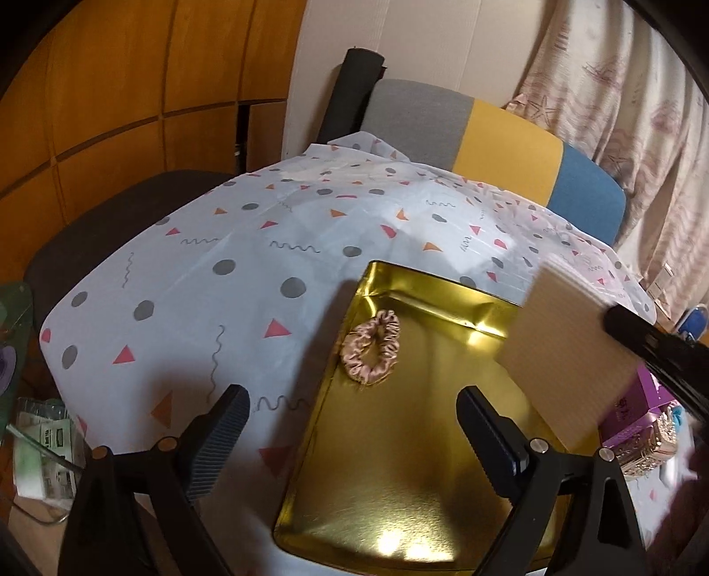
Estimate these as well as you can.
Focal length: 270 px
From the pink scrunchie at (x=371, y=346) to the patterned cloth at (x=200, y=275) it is 9.2 inches.
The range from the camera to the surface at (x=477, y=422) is 3.5 inches.
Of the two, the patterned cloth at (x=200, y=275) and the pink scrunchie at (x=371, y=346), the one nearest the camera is the pink scrunchie.
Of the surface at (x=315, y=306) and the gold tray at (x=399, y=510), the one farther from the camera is the surface at (x=315, y=306).
